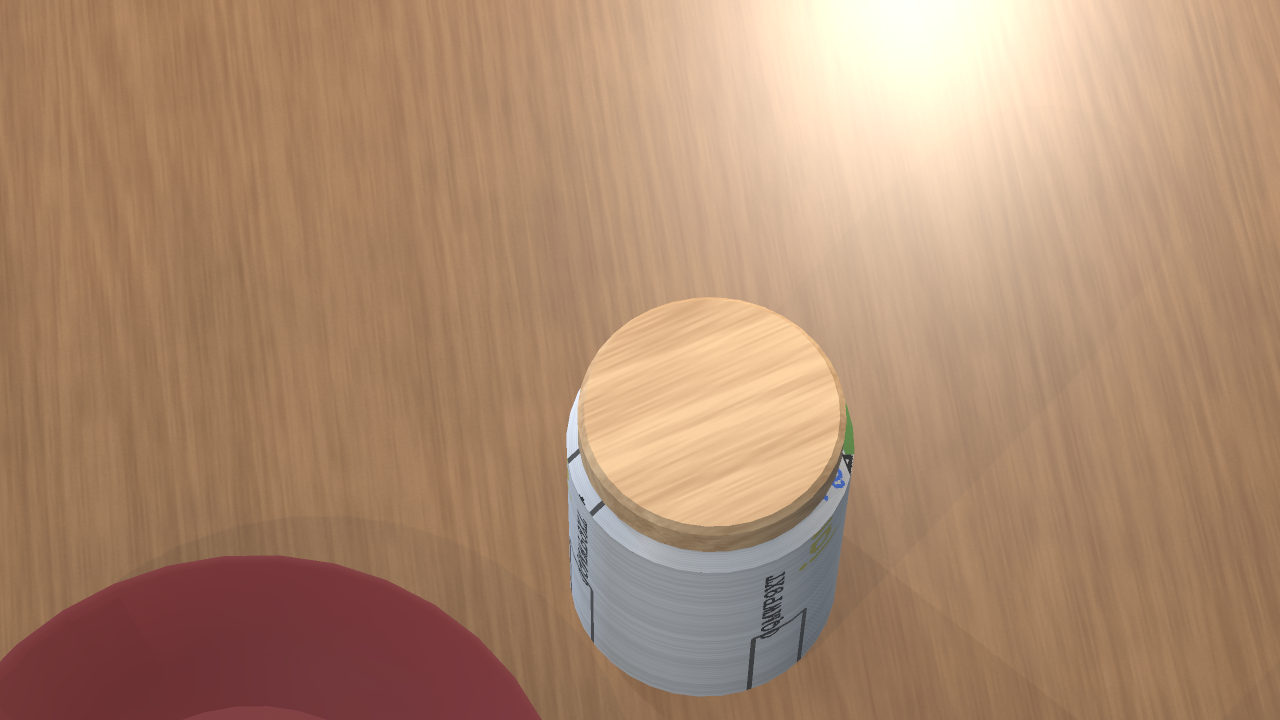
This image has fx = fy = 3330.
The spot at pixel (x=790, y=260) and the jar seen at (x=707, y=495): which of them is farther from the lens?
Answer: the spot at pixel (x=790, y=260)
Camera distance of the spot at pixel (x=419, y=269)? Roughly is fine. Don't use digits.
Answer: one hundred fourteen centimetres
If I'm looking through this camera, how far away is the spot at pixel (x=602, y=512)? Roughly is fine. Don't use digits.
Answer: ninety-eight centimetres
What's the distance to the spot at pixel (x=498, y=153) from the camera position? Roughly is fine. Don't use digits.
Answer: one hundred sixteen centimetres
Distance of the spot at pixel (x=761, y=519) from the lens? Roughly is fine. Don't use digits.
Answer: ninety-six centimetres
